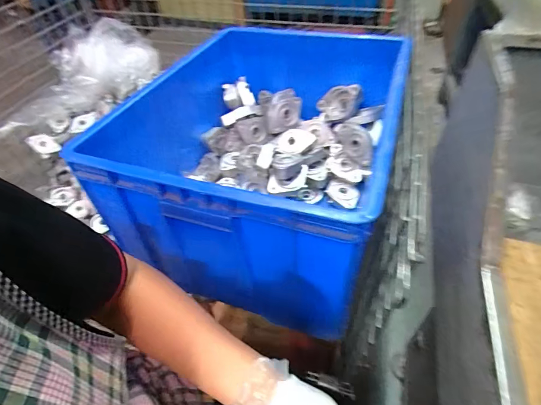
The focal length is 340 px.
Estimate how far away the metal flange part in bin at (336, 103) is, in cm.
75.5
